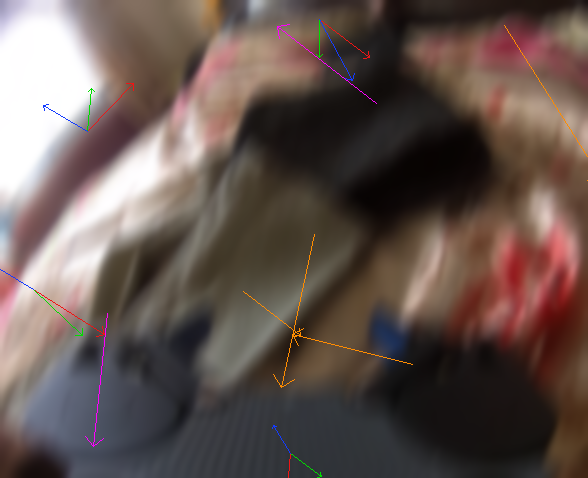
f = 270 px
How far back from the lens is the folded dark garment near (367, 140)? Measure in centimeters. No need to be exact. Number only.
19
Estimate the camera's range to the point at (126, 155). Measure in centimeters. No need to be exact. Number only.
95
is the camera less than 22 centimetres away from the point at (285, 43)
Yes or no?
No
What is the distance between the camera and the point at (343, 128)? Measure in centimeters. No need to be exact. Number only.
22
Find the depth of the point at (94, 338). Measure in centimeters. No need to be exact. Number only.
7
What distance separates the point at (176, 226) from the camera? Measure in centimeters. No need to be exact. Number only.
26
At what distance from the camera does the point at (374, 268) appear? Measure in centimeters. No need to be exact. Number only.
17
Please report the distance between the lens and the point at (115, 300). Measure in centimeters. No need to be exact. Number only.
25
